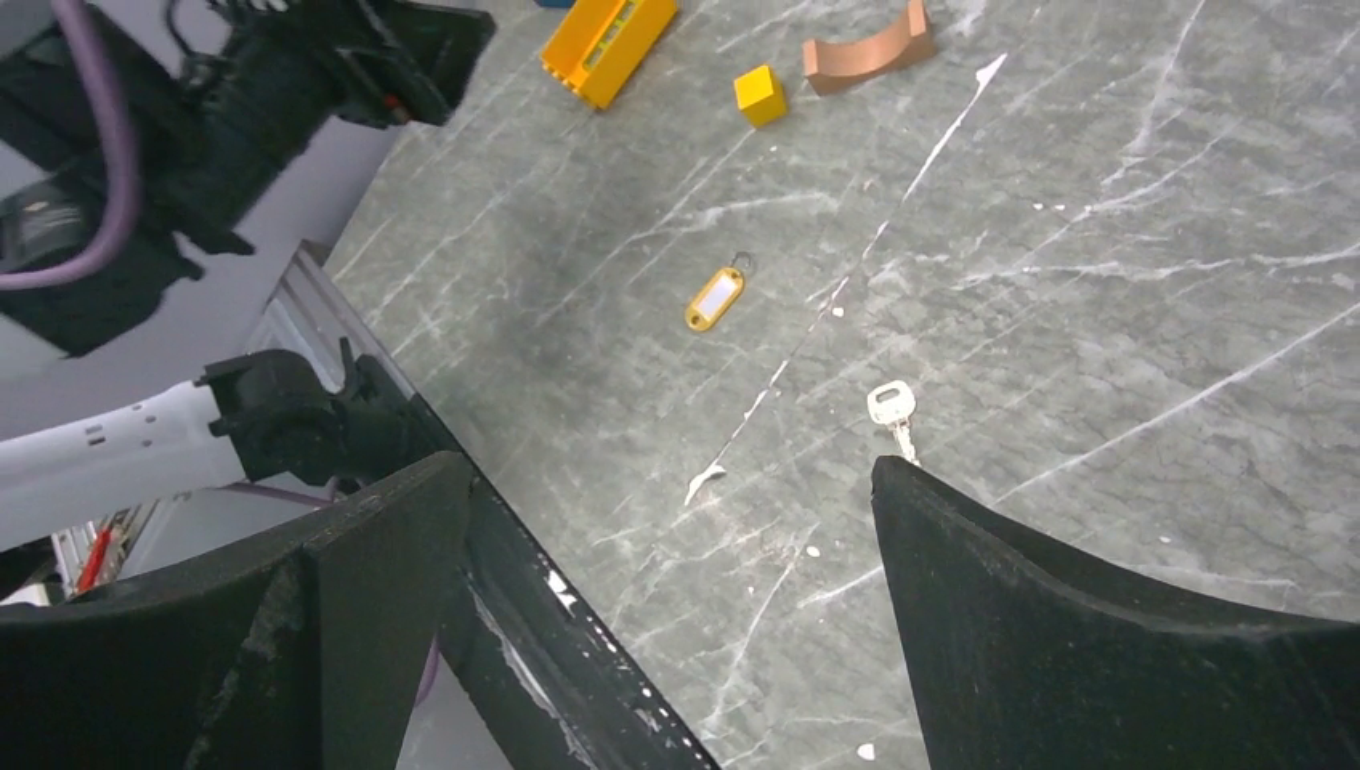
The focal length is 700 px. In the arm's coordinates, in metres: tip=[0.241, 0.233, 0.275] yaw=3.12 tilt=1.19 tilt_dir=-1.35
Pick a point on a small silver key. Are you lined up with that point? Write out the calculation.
Small silver key: pixel (890, 397)
Where the gripper would land if it went straight down: (940, 527)
Gap right in the picture ≈ -0.022 m
Gap up in the picture ≈ 0.074 m
Picture right, in the arm's axes = (cos(yaw), sin(yaw)) = (cos(3.12), sin(3.12)) = (-1.000, 0.022)
Picture up, in the arm's axes = (-sin(yaw), cos(yaw)) = (-0.022, -1.000)
Move = gap right · picture right + gap up · picture up = -0.022 · (-1.000, 0.022) + 0.074 · (-0.022, -1.000) = (0.020, -0.074) m
Target = tip + move = (0.241, 0.233) + (0.020, -0.074) = (0.261, 0.159) m
Length of the move = √(0.020² + (-0.074)²) = 0.077 m
Lined up (within 0.02 m)? 0.077 ≥ 0.02, so no
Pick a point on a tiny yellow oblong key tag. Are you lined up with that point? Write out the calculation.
Tiny yellow oblong key tag: pixel (716, 297)
Where the gripper would land if it went straight down: (940, 527)
Gap right in the picture ≈ -0.131 m
Gap up in the picture ≈ 0.154 m
Picture right, in the arm's axes = (cos(yaw), sin(yaw)) = (cos(3.12), sin(3.12)) = (-1.000, 0.022)
Picture up, in the arm's axes = (-sin(yaw), cos(yaw)) = (-0.022, -1.000)
Move = gap right · picture right + gap up · picture up = -0.131 · (-1.000, 0.022) + 0.154 · (-0.022, -1.000) = (0.128, -0.157) m
Target = tip + move = (0.241, 0.233) + (0.128, -0.157) = (0.369, 0.076) m
Length of the move = √(0.128² + (-0.157)²) = 0.203 m
Lined up (within 0.02 m)? 0.203 ≥ 0.02, so no
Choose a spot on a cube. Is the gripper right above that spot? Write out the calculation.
Cube: pixel (762, 105)
Where the gripper would land if it went straight down: (940, 527)
Gap right in the picture ≈ -0.085 m
Gap up in the picture ≈ 0.273 m
Picture right, in the arm's axes = (cos(yaw), sin(yaw)) = (cos(3.12), sin(3.12)) = (-1.000, 0.022)
Picture up, in the arm's axes = (-sin(yaw), cos(yaw)) = (-0.022, -1.000)
Move = gap right · picture right + gap up · picture up = -0.085 · (-1.000, 0.022) + 0.273 · (-0.022, -1.000) = (0.079, -0.275) m
Target = tip + move = (0.241, 0.233) + (0.079, -0.275) = (0.320, -0.042) m
Length of the move = √(0.079² + (-0.275)²) = 0.286 m
Lined up (within 0.02 m)? 0.286 ≥ 0.02, so no
